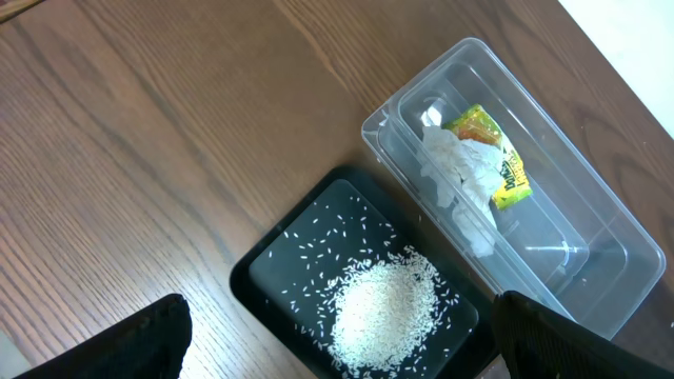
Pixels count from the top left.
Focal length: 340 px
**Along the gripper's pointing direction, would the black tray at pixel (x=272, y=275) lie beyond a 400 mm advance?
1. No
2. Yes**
1.

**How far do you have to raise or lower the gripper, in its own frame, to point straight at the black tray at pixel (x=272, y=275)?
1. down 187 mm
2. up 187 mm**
1.

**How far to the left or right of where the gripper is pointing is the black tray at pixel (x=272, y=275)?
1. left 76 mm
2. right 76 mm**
1.

